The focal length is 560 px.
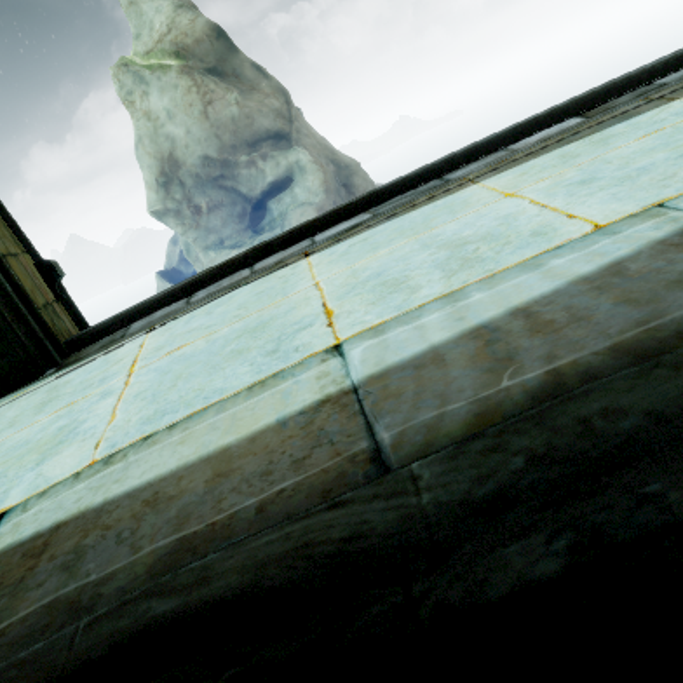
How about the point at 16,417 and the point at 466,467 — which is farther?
the point at 16,417

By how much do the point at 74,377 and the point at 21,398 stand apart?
39cm

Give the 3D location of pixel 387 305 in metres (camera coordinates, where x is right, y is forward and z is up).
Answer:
(0.13, 1.61, 0.10)

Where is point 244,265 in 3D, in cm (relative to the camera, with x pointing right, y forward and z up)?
(-69, 406, 52)

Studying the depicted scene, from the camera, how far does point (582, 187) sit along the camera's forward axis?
6.22 feet

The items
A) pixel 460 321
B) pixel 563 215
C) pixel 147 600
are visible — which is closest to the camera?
pixel 147 600

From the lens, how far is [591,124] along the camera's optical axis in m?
3.08

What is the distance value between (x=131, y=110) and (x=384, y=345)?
4760cm

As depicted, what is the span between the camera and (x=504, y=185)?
255 cm

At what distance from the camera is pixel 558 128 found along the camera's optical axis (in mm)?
3547

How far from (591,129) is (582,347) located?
8.01 feet

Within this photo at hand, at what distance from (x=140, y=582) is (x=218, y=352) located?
122cm

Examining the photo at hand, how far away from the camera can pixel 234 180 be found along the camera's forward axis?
42.9 metres

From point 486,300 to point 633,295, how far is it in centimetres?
35

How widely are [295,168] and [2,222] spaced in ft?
129

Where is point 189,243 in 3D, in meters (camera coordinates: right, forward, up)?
(-12.34, 46.42, 7.78)

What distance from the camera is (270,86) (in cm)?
4377

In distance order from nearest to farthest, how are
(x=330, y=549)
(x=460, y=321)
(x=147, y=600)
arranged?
(x=330, y=549)
(x=147, y=600)
(x=460, y=321)

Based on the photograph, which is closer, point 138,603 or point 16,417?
point 138,603

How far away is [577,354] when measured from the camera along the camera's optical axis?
0.89 meters

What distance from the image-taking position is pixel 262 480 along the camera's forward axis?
3.12 ft

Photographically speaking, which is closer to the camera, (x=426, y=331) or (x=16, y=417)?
(x=426, y=331)

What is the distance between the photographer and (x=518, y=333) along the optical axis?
1.06m
